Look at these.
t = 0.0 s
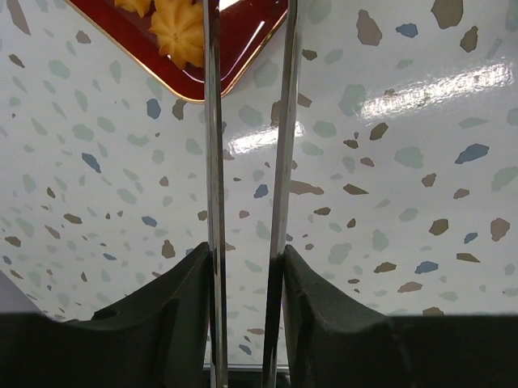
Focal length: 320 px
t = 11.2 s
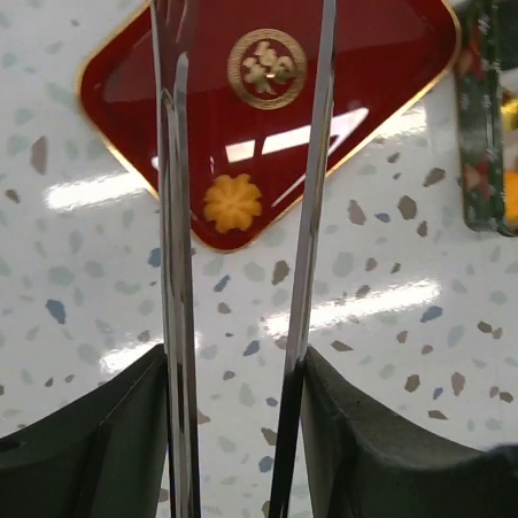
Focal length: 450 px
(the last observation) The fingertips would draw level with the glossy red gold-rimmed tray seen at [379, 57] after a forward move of 25.4 cm.
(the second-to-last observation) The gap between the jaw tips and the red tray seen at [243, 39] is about 12.9 cm.
